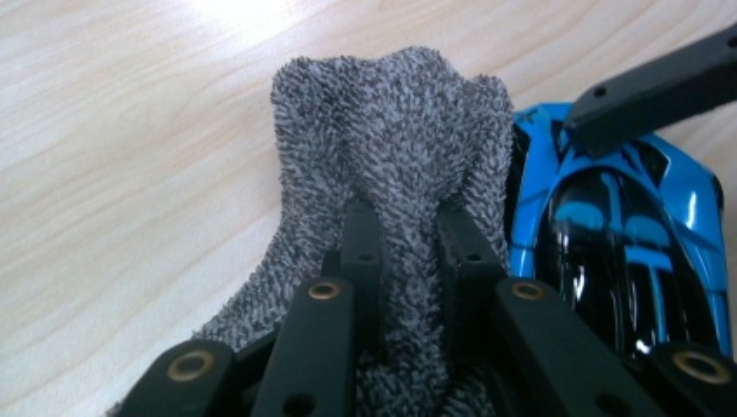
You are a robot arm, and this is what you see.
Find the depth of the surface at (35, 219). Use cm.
11.7 cm, roughly.
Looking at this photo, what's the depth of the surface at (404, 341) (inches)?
About 3.0 in.
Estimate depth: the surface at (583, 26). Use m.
Roughly 0.167 m.
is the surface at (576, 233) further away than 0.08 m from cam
Yep
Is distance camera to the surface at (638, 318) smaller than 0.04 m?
Nope
